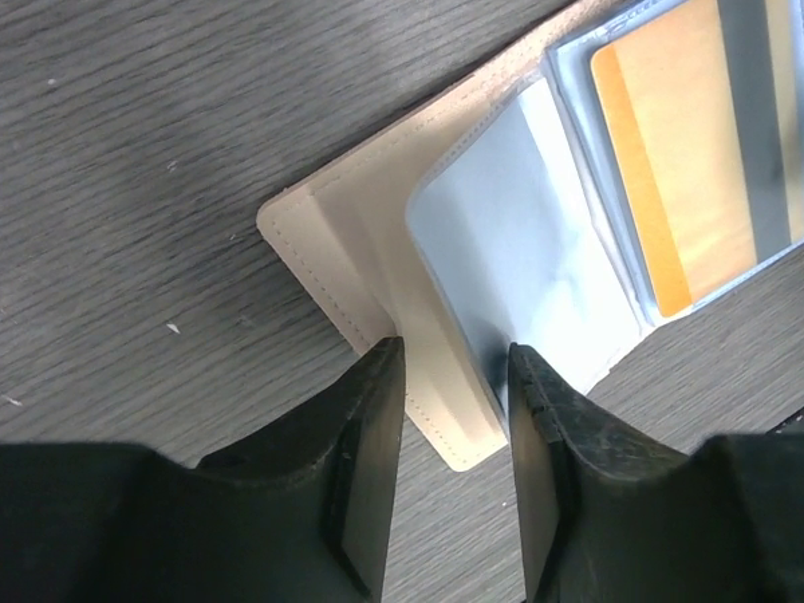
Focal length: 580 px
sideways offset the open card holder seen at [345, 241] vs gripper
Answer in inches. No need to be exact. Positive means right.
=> -1
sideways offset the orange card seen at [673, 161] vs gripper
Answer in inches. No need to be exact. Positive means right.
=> 2
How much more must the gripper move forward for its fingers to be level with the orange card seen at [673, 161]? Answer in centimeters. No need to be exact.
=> 4
